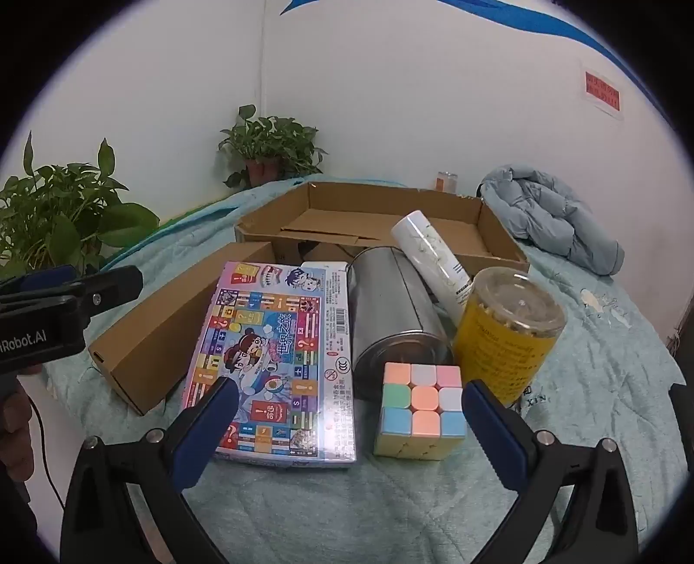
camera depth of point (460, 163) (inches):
36.5
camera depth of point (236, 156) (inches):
39.8
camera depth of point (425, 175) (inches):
39.5
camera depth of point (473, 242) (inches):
19.5
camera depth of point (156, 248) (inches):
16.7
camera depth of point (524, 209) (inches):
21.4
